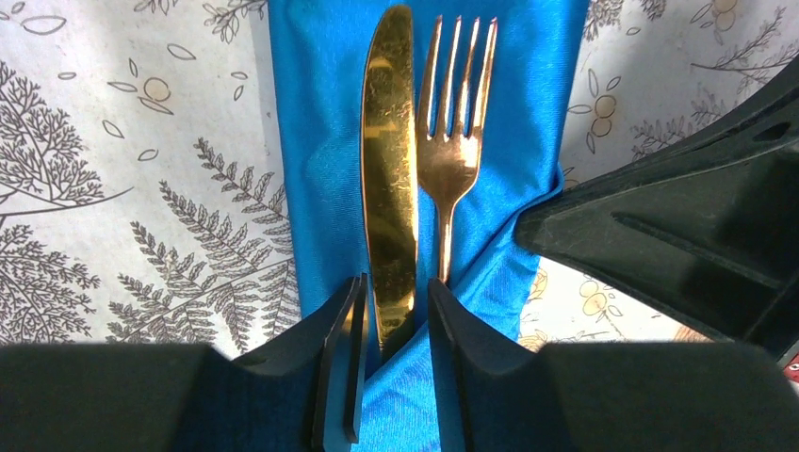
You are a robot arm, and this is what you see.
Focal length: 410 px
Still short of the blue cloth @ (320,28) after the jaws advance 2 cm straight ahead?
Options: Yes | No
Answer: Yes
Left or right: where is the blue cloth relative to the jaws?
Options: left | right
Answer: left
Test item: indicate whether the fork is located left or right of the gripper.
Options: right | left
Answer: right
sideways move needed to align with the knife? Use centimetres.
Answer: 0.2 cm left.
How far must the jaws travel forward to reach the level of the fork?
Options: 1.6 cm | 5.3 cm | 3.0 cm | 9.6 cm
Answer: 3.0 cm
Need depth of the knife from the camera.
Options: 24.6 cm | 44.3 cm | 13.6 cm
Answer: 13.6 cm
